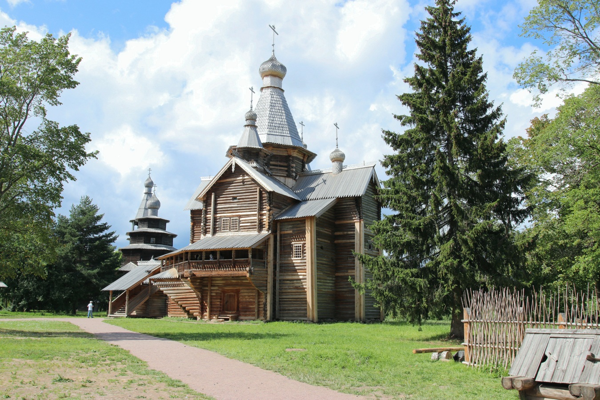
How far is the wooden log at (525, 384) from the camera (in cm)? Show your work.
Edge pixels: (512, 384), (535, 381)
Actual span ≈ 38.1 cm
Span in pixels = √((535 - 512)² + (384 - 381)²) = 23 px
Focal length ≈ 490 px
Depth = focal length · actual span / span in pixels = 490 · 38.1 / 23 = 811.7 cm
